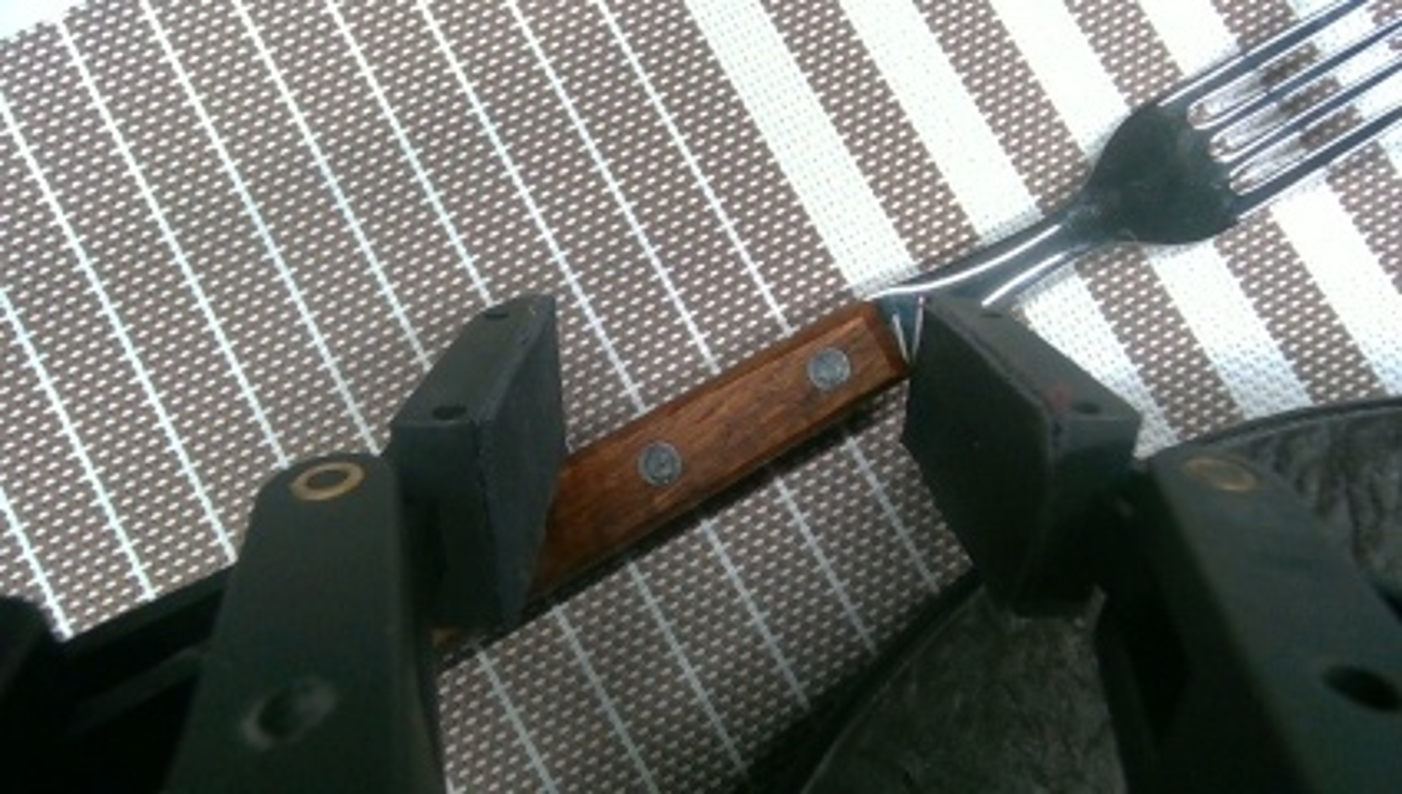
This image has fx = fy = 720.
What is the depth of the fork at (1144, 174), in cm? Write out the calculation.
Real size ≈ 2.4 cm
Edges: (1118, 126), (1182, 242)
Size in the image = sqrt((1182 - 1118)^2 + (242 - 126)^2) = 132 px
Depth = focal length * real size / size in the image = 720 * 2.4 / 132 = 13.1 cm
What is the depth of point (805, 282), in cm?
12.9
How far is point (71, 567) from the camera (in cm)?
12.1
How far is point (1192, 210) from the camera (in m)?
0.129
